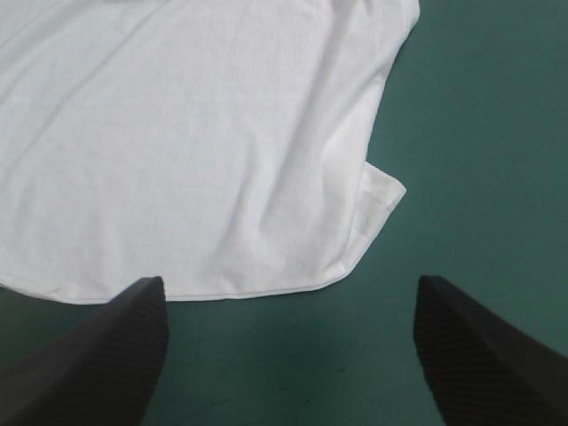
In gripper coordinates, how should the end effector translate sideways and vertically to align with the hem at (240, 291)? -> 1.3 in to the left, 4.4 in down
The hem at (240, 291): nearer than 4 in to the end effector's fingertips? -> nope
